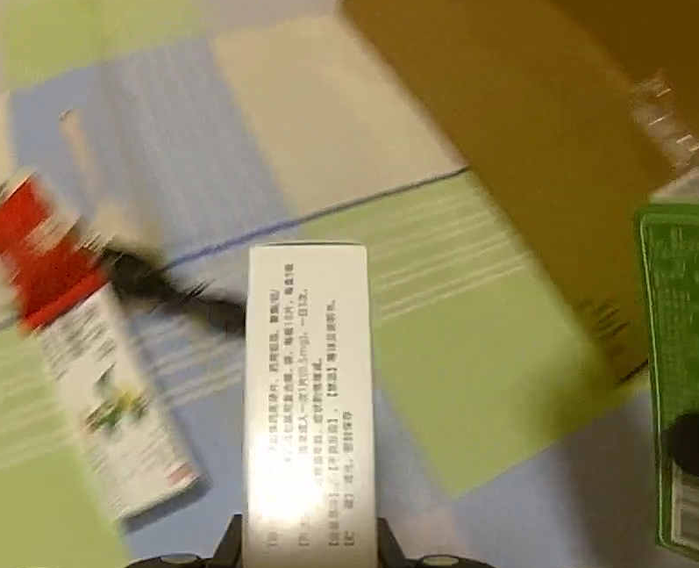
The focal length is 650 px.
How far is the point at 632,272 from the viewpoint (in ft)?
1.01

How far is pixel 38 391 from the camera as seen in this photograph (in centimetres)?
29.0

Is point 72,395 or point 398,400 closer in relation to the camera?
point 72,395

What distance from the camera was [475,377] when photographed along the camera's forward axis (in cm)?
33.5

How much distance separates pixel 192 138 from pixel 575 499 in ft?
0.98

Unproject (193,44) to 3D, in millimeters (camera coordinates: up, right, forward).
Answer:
(171, -107, 432)

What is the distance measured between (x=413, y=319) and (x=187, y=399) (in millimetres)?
125

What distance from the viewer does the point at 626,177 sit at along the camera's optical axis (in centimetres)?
28.9

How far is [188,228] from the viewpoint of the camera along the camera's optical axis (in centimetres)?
35.3

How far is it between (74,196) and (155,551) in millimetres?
205

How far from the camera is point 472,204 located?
1.304 ft

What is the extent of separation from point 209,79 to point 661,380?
0.34m

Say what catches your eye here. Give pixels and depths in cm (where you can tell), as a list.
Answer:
- wooden stick (81, 152): 36.9 cm
- open cardboard box (572, 104): 30.3 cm
- white medicine box (309, 428): 11.9 cm
- black cable (168, 283)
- red-and-white box (85, 340): 28.3 cm

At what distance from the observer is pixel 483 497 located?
30.0 cm

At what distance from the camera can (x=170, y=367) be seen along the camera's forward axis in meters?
0.31

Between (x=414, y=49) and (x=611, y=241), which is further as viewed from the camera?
(x=414, y=49)

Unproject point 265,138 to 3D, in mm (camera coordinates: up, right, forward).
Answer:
(91, -51, 397)

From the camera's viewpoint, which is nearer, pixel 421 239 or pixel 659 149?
pixel 659 149
